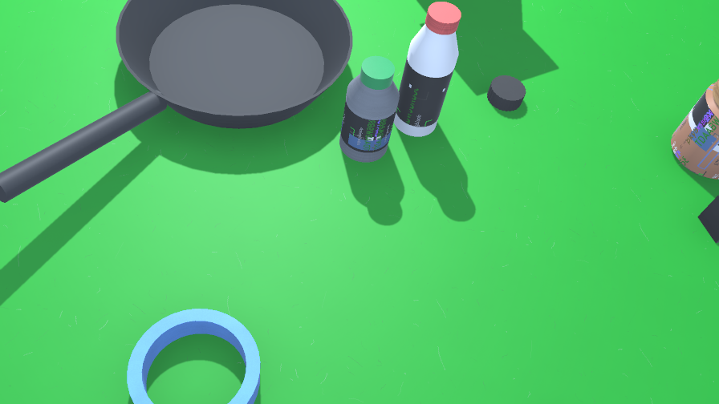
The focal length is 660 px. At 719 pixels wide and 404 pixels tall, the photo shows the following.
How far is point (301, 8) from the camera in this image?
0.760 m

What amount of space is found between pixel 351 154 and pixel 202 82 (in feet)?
0.583

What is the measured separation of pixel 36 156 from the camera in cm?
53.5

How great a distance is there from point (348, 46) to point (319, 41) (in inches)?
2.57

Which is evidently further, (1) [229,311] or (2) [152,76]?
(2) [152,76]

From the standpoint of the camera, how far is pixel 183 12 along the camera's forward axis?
29.47 inches

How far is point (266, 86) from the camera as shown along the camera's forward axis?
0.702 metres

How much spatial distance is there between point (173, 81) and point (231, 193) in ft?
0.506

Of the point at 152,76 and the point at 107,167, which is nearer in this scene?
the point at 107,167

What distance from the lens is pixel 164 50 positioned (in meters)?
0.713

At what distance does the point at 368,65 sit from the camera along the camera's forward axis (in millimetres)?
593

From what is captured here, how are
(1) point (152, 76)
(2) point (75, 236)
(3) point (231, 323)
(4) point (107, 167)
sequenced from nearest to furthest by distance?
(3) point (231, 323) < (2) point (75, 236) < (4) point (107, 167) < (1) point (152, 76)

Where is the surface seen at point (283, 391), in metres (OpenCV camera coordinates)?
(-0.059, 0.148, 0.518)

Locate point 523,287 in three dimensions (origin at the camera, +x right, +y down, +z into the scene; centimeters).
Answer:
(14.8, 7.7, 60.0)

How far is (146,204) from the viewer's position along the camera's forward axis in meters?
0.602

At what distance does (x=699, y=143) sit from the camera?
0.681m

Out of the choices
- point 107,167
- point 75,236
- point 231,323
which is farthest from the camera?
point 107,167

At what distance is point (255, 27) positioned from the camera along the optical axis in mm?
753

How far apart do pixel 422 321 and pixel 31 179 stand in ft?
1.111

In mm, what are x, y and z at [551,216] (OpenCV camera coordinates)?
(188, 15, 652)

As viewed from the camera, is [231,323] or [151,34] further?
[151,34]

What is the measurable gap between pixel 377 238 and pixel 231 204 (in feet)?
0.455

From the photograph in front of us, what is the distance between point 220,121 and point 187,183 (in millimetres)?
69
